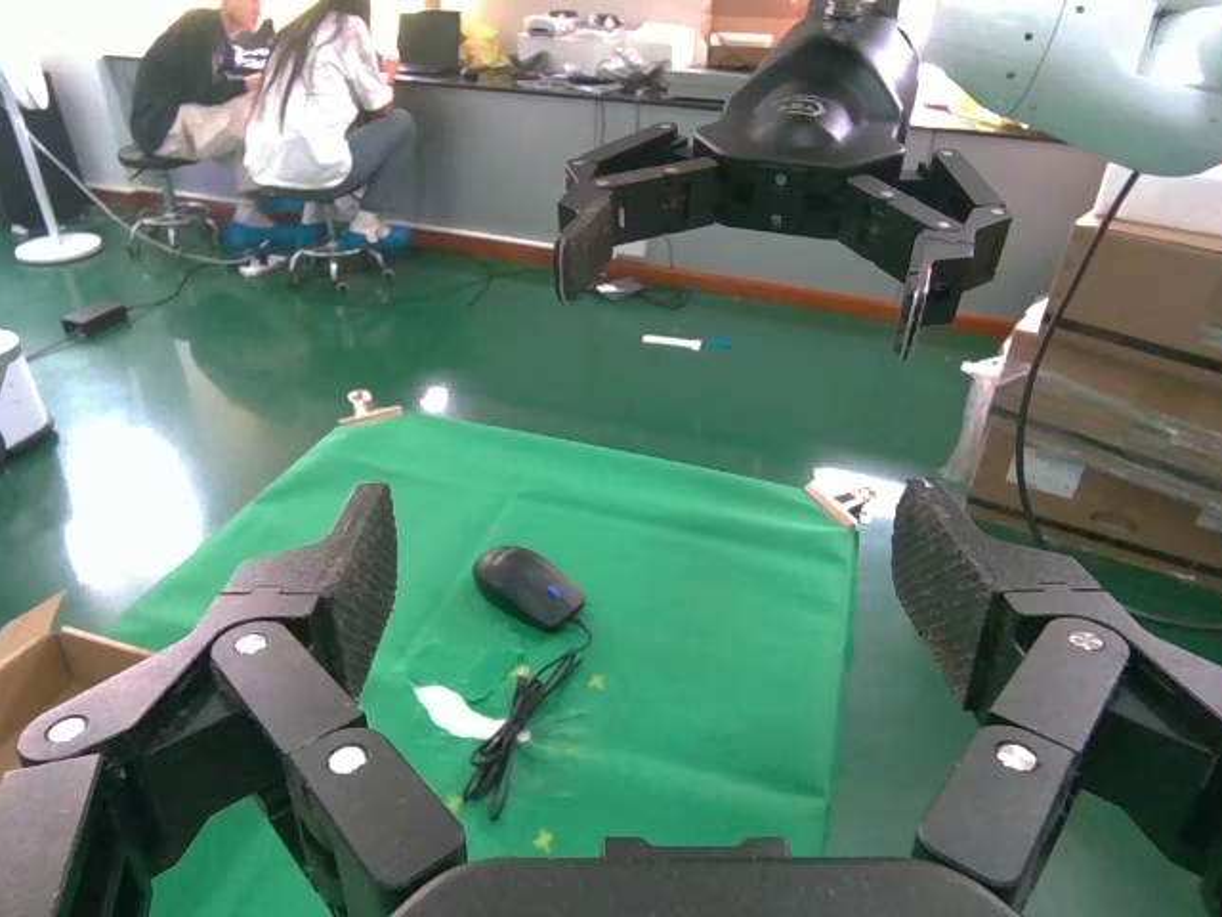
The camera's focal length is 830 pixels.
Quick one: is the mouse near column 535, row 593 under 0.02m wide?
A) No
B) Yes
A
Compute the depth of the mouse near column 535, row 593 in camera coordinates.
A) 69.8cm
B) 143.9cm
A
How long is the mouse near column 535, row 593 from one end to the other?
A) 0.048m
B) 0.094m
B
